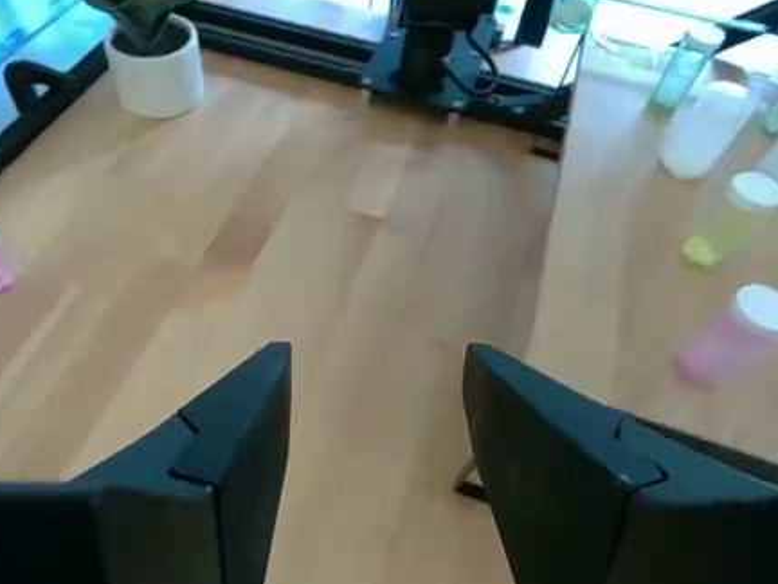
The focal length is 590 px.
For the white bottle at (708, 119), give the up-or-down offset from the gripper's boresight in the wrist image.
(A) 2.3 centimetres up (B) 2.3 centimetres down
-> (A) 2.3 centimetres up
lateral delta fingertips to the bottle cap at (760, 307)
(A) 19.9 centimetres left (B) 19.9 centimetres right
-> (B) 19.9 centimetres right
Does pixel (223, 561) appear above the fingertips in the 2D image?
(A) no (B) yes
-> (A) no
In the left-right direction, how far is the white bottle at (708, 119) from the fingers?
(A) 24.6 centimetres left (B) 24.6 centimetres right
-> (B) 24.6 centimetres right
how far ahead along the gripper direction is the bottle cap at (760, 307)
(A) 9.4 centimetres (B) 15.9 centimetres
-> (B) 15.9 centimetres
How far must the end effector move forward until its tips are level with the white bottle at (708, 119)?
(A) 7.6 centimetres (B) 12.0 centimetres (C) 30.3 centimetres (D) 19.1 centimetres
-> (C) 30.3 centimetres
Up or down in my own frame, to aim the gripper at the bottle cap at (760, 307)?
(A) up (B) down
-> (B) down
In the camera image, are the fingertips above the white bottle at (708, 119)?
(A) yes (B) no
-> (B) no
